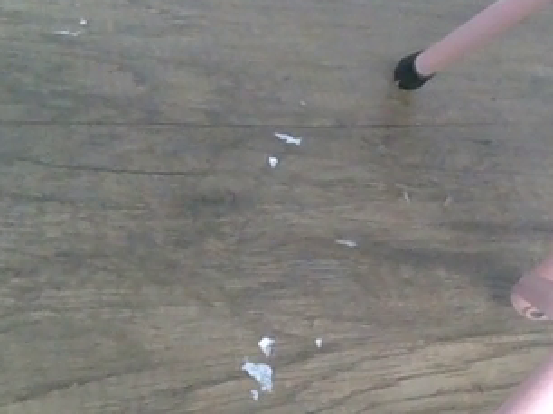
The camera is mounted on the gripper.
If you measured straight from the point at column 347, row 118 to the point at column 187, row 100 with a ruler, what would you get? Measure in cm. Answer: The point at column 347, row 118 and the point at column 187, row 100 sit about 9.1 cm from each other.
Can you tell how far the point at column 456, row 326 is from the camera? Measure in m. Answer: From where the picture was taken, the point at column 456, row 326 is about 0.347 m away.
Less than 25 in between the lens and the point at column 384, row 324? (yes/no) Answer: Yes
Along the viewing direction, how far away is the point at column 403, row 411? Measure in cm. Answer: In camera coordinates, the point at column 403, row 411 has a depth of 31.5 cm.
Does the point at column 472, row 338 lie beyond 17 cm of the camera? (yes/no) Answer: Yes
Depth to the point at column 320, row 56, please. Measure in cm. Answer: Along the camera's viewing axis, the point at column 320, row 56 is 43.9 cm out.
